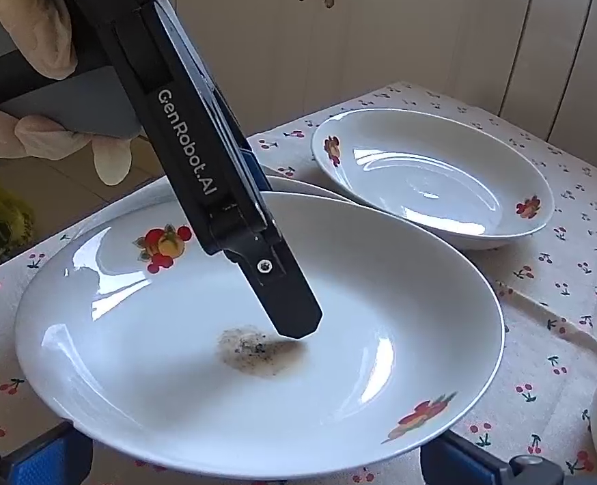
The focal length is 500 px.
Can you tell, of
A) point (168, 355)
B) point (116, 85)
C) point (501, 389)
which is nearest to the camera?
point (168, 355)

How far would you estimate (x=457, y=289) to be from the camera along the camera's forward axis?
169mm

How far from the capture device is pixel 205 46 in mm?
1069

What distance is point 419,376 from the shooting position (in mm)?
150

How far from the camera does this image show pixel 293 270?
0.17 metres

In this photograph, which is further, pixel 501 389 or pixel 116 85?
pixel 501 389

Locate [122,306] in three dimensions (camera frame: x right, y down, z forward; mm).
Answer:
(-65, 23, 178)

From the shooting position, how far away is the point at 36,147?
0.616 feet

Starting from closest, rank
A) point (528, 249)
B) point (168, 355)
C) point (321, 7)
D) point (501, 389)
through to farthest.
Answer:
point (168, 355), point (501, 389), point (528, 249), point (321, 7)

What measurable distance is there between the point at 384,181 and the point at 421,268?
0.21 m

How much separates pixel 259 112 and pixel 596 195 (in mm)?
771

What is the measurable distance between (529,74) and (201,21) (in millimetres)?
696

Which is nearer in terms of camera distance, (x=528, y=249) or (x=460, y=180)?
(x=528, y=249)

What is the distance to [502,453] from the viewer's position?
8.01 inches

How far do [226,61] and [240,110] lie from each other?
4.49 inches

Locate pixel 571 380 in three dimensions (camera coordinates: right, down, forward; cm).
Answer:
(15.1, 7.0, 24.3)

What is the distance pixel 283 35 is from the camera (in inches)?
36.96

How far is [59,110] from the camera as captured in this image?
0.613ft

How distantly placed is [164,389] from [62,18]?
138 mm

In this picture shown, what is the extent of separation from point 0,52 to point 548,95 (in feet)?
2.42

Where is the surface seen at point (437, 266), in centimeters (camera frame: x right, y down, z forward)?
(5.0, 0.8, 18.0)

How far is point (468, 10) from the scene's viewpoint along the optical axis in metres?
0.71
